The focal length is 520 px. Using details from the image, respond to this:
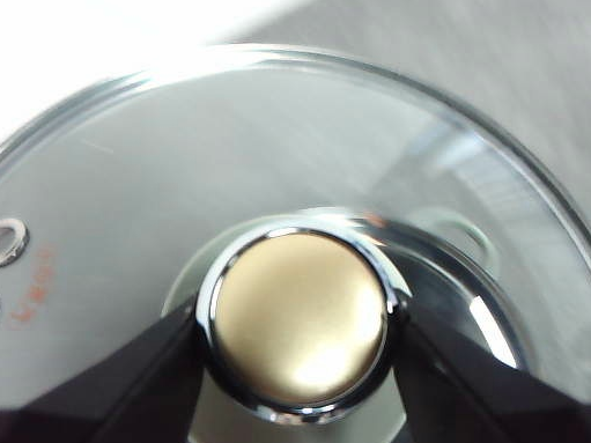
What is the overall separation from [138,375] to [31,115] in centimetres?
57.9

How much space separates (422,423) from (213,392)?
45 mm

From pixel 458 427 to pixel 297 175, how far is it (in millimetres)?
501

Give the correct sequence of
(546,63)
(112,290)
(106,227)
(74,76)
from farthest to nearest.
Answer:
1. (546,63)
2. (74,76)
3. (106,227)
4. (112,290)

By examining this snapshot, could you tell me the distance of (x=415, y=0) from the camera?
0.753m

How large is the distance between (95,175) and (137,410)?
522 mm

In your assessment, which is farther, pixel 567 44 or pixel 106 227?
pixel 567 44

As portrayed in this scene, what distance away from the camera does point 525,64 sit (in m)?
0.691

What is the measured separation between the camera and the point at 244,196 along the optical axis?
565 millimetres

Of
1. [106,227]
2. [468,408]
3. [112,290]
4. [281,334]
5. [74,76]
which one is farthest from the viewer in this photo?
[74,76]

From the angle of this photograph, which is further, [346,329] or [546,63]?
[546,63]

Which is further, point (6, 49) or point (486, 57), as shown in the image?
point (486, 57)

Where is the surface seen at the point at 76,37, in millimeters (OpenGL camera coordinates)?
(-231, 195, -552)

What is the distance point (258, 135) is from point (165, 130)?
0.108m

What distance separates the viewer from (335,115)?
0.632 metres

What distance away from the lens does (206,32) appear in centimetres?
67.7

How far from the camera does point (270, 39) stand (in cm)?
69.9

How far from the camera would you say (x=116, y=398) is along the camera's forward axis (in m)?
0.083

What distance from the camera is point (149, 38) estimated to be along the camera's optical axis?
619mm

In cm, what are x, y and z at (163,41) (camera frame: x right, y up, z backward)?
(-16.1, 22.1, -63.6)

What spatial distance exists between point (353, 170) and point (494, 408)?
20.49 inches

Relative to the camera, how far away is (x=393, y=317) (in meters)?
0.116

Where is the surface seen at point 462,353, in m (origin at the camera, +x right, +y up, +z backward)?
(0.030, -0.024, -0.097)
